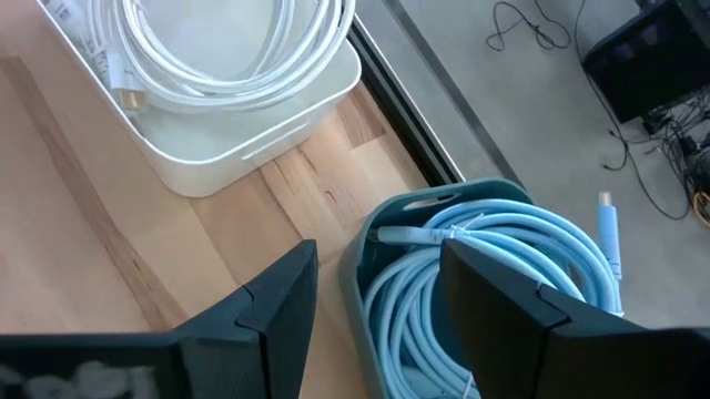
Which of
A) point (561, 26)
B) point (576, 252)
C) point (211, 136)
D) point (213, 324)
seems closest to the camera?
point (213, 324)

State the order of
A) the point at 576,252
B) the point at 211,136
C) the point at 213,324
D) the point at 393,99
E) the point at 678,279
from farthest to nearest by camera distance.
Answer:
the point at 678,279 > the point at 393,99 > the point at 211,136 > the point at 576,252 > the point at 213,324

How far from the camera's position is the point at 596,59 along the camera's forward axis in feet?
6.787

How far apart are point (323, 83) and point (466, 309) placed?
0.640 ft

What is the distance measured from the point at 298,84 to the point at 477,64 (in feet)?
5.820

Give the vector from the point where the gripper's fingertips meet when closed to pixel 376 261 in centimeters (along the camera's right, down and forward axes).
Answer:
(0.5, 2.4, 13.1)

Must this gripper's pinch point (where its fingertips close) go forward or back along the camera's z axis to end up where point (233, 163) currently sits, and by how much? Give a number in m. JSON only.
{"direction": "forward", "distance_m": 0.097}

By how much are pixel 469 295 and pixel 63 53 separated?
0.299 metres

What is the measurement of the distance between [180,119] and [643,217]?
2.346 metres

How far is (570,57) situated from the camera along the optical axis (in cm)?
210.8

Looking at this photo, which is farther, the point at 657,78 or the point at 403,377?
the point at 657,78

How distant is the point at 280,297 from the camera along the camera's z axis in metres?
0.070

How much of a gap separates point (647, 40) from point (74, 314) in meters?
2.533

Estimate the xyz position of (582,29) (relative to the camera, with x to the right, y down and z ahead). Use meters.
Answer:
(1.432, -1.049, 2.224)

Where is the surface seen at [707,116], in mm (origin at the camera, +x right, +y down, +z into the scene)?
(2291, -522, 2315)

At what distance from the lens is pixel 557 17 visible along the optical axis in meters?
2.191

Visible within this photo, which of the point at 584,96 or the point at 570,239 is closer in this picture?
the point at 570,239

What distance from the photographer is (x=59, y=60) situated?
0.240 metres

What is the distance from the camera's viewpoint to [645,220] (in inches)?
74.58

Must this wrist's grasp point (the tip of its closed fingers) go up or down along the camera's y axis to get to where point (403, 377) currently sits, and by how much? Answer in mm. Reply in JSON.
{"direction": "down", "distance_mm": 94}

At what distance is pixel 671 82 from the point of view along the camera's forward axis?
1.855 meters

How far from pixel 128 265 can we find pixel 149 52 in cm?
12.6

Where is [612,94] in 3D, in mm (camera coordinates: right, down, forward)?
(1500, -594, 2062)

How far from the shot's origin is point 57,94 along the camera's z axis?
0.233m

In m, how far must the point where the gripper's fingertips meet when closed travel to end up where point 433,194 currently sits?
0.129

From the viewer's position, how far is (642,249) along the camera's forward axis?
181.4 centimetres

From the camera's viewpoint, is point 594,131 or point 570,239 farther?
point 594,131
